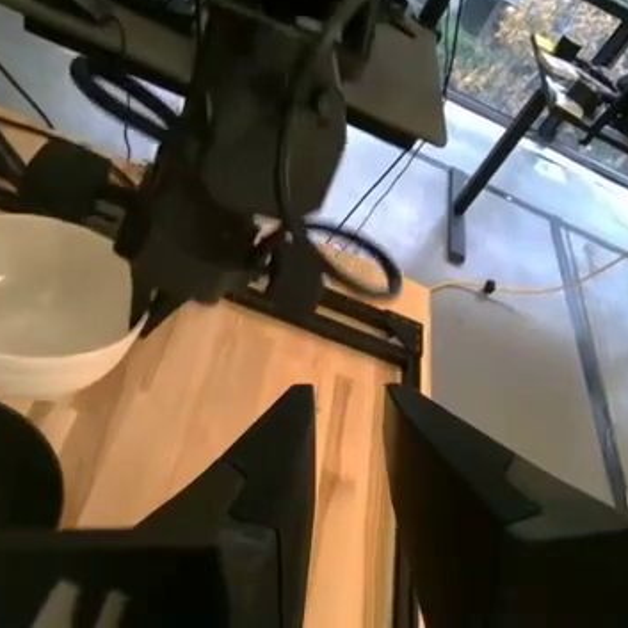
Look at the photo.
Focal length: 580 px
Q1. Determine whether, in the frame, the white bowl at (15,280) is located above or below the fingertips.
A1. Above.

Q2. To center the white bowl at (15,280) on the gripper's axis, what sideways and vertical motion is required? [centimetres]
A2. Left 21.4 centimetres; down 6.8 centimetres.

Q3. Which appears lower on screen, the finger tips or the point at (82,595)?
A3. The point at (82,595).

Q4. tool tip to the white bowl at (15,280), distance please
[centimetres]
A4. 36.9 centimetres.

